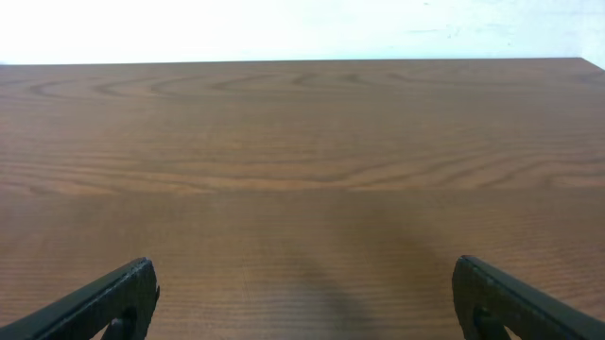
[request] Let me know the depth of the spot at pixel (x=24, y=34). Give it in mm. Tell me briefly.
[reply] Close to 581 mm.
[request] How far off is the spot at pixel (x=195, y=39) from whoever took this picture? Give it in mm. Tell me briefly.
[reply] Roughly 578 mm from the viewpoint.
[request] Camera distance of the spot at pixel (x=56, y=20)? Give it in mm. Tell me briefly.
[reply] Around 565 mm.
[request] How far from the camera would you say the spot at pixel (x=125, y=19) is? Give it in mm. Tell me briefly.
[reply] Close to 560 mm.
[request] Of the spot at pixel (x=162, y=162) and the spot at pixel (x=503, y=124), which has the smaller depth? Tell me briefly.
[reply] Closer: the spot at pixel (x=162, y=162)
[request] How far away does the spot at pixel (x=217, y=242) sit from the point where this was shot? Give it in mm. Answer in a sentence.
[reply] The spot at pixel (x=217, y=242) sits about 278 mm away.
